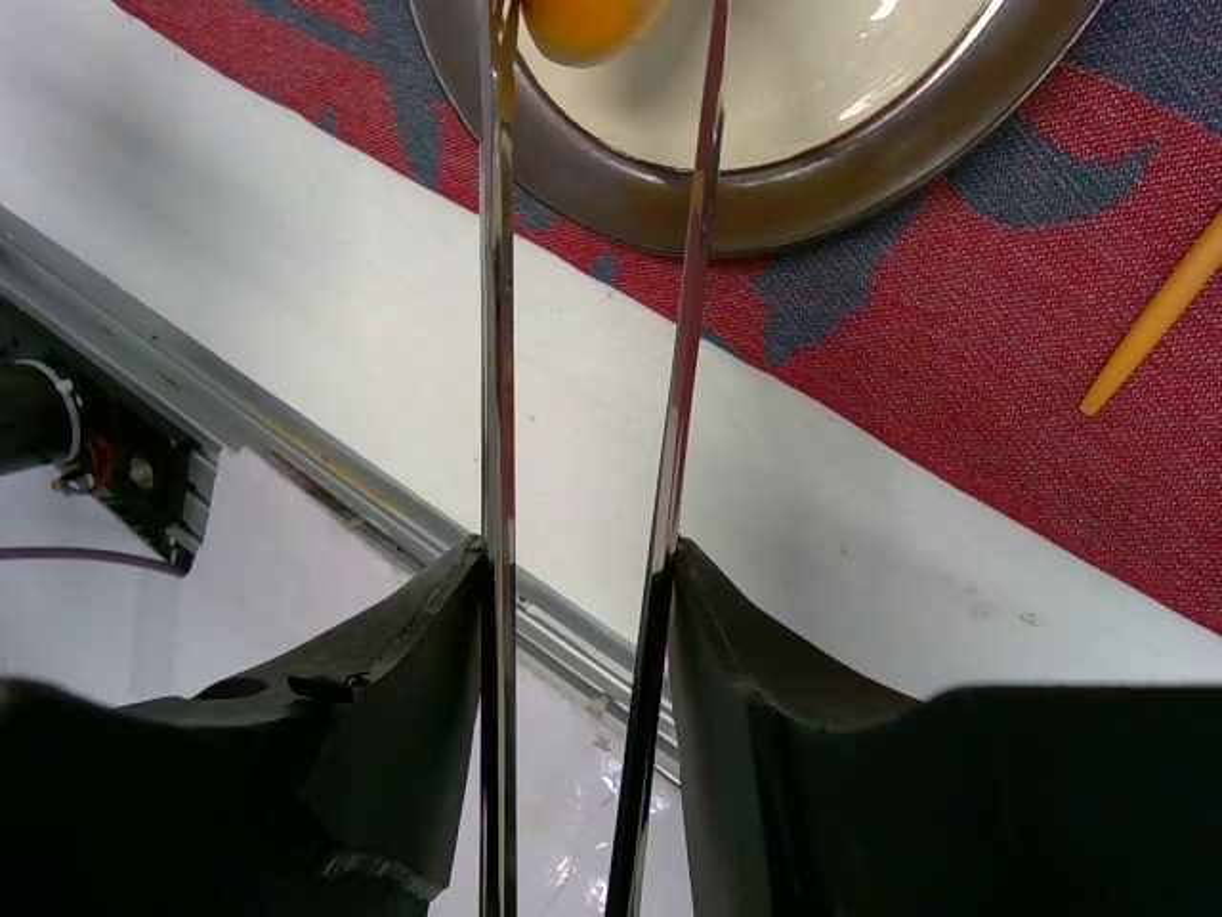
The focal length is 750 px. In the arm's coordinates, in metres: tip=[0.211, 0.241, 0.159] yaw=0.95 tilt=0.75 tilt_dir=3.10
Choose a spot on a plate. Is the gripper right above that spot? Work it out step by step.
Plate: pixel (854, 96)
Going straight down, the gripper lands at: (773, 418)
Gap right in the image ≈ 0.023 m
Gap up in the image ≈ 0.104 m
Image right, in the arm's axes = (cos(yaw), sin(yaw)) = (cos(0.95), sin(0.95)) = (0.582, 0.813)
Image up, in the arm's axes = (-sin(yaw), cos(yaw)) = (-0.813, 0.582)
Move = gap right * image right + gap up * image up = 0.023 * (0.582, 0.813) + 0.104 * (-0.813, 0.582) = (-0.071, 0.079) m
Target = tip + move = (0.211, 0.241) + (-0.071, 0.079) = (0.140, 0.320) m
Distance to move = sqrt((-0.071)^2 + 0.079^2) = 0.106 m
Lined up (within 0.02 m)? 0.106 >= 0.02, so no
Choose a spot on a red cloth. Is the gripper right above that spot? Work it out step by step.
Red cloth: pixel (957, 323)
Going straight down, the gripper lands at: (773, 418)
Gap right in the image ≈ 0.057 m
Gap up in the image ≈ 0.039 m
Image right, in the arm's axes = (cos(yaw), sin(yaw)) = (cos(0.95), sin(0.95)) = (0.582, 0.813)
Image up, in the arm's axes = (-sin(yaw), cos(yaw)) = (-0.813, 0.582)
Move = gap right * image right + gap up * image up = 0.057 * (0.582, 0.813) + 0.039 * (-0.813, 0.582) = (0.001, 0.069) m
Target = tip + move = (0.211, 0.241) + (0.001, 0.069) = (0.212, 0.310) m
Distance to move = sqrt(0.001^2 + 0.069^2) = 0.069 m
Lined up (within 0.02 m)? 0.069 >= 0.02, so no
